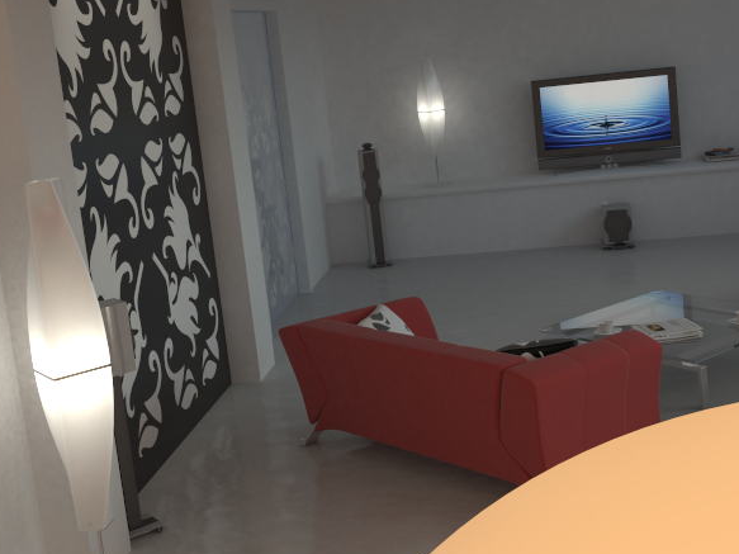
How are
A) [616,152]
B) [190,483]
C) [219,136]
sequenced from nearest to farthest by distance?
[190,483] < [219,136] < [616,152]

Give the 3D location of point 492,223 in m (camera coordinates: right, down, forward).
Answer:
(1.18, -0.51, 10.77)

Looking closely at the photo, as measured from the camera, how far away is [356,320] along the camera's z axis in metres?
6.12

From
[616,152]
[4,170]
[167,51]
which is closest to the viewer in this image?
[4,170]

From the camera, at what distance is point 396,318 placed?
6111mm

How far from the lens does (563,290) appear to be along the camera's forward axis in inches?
355

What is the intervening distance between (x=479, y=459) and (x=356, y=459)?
0.99 m

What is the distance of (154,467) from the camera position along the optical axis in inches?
239

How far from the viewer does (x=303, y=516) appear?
534 cm

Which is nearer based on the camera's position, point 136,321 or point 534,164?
point 136,321

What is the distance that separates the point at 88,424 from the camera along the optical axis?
4296 millimetres

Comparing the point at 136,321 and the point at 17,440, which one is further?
the point at 136,321

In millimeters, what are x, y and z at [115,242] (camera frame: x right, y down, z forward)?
(-1296, -176, 5744)

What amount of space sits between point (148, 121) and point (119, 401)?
1.83 meters

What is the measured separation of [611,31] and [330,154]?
9.91 feet

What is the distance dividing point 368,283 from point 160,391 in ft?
13.3

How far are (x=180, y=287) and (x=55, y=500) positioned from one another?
212cm

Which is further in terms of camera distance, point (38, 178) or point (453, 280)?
point (453, 280)

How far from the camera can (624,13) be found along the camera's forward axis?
10.7 m

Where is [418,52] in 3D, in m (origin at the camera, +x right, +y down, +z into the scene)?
(0.49, -2.24, 11.09)

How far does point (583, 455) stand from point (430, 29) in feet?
33.1

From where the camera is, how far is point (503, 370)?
4821 millimetres

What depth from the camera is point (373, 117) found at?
11.3 meters
